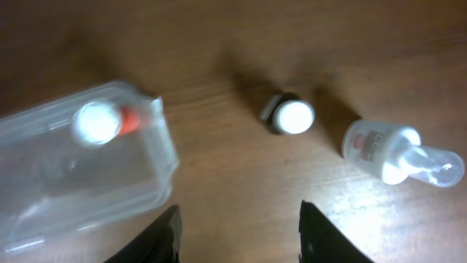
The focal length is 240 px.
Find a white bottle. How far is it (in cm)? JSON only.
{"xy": [381, 148], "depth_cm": 24.4}
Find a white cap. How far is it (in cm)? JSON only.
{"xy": [98, 119], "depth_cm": 19.0}
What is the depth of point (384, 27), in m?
0.312
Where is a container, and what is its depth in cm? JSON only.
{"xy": [75, 186], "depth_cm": 34.5}
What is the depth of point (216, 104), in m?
0.328
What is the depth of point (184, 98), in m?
0.327
